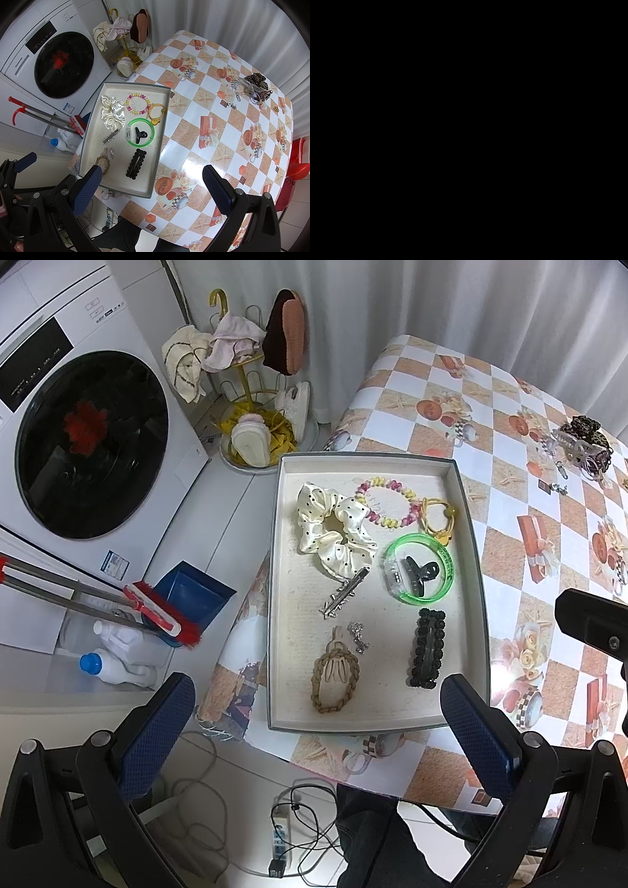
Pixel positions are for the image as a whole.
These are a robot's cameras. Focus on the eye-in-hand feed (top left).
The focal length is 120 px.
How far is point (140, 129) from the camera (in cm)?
32.1
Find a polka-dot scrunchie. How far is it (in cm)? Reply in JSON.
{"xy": [112, 114], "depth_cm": 31.6}
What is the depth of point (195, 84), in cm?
34.8
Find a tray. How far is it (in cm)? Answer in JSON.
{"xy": [164, 124], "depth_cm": 30.1}
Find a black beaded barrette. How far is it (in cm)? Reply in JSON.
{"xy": [136, 164], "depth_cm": 29.5}
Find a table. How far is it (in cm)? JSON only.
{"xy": [194, 139], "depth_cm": 30.9}
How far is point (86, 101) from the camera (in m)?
0.967
